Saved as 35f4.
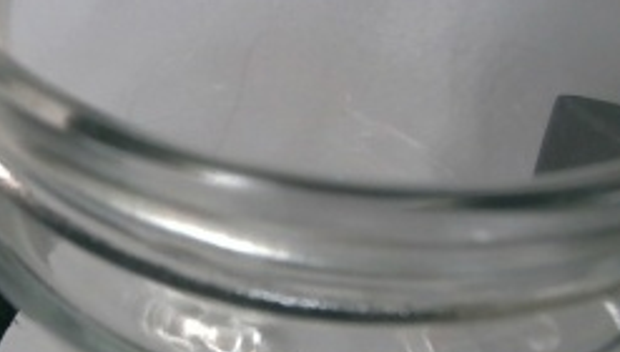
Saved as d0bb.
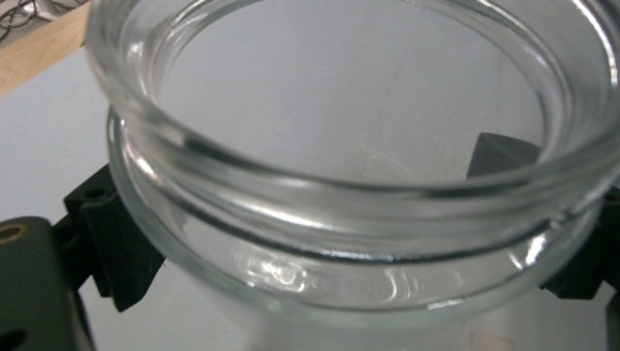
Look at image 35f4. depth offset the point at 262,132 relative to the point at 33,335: 5.8 cm.
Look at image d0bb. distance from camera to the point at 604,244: 7.3 cm.
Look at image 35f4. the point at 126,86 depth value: 22.6 cm.
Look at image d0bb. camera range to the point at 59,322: 4.9 cm.
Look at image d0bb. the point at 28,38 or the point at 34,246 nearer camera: The point at 34,246.
